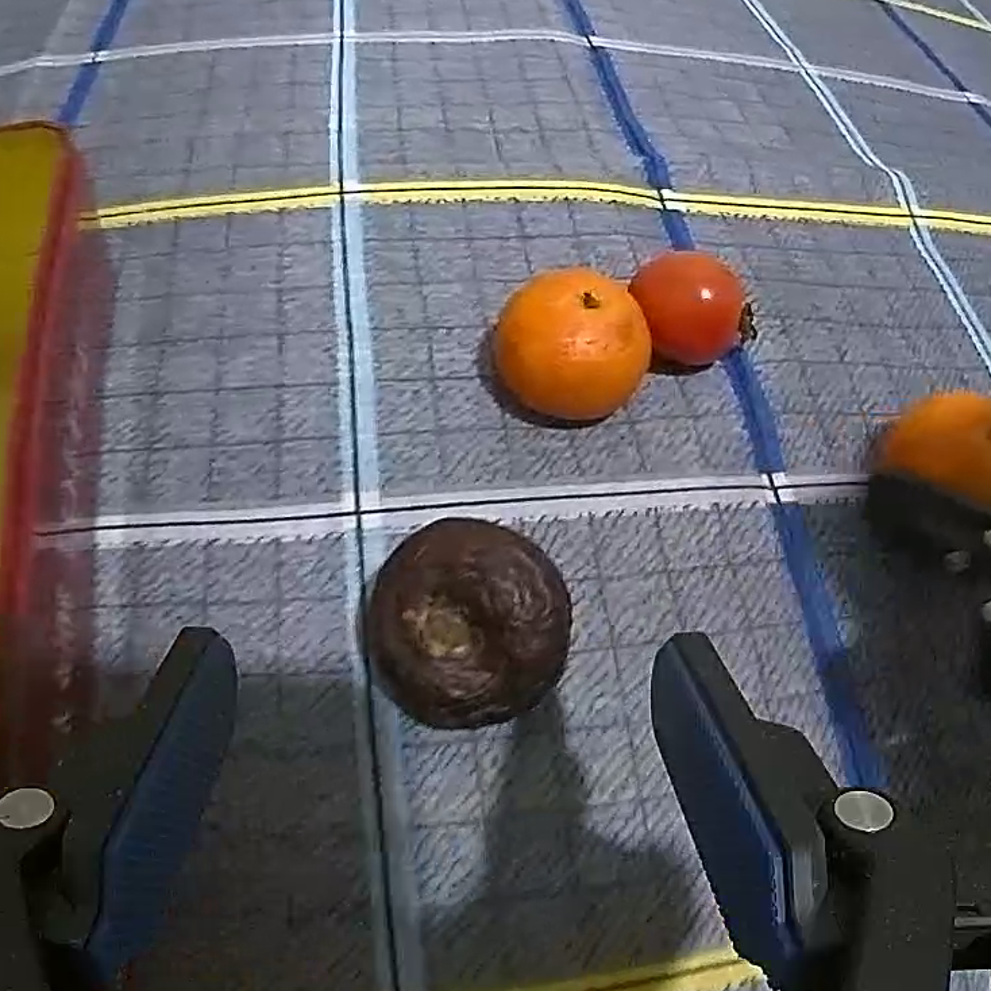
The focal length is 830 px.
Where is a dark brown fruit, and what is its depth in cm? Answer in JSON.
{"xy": [471, 621], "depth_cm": 14.7}
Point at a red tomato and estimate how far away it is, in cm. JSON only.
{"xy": [690, 307], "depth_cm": 19.9}
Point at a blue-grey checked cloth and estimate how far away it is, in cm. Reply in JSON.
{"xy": [370, 54], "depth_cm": 30.1}
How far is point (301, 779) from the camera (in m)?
0.152
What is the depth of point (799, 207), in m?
0.263
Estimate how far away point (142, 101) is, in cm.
27.7
